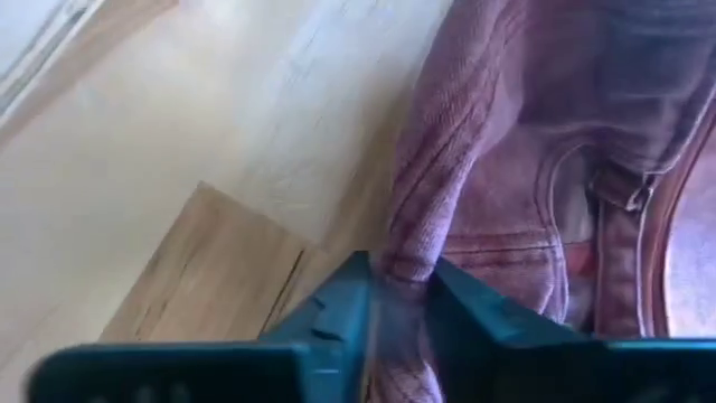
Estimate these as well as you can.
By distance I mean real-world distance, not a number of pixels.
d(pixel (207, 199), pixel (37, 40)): 6cm
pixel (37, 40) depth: 9cm
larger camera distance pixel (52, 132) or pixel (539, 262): pixel (539, 262)
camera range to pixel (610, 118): 12cm
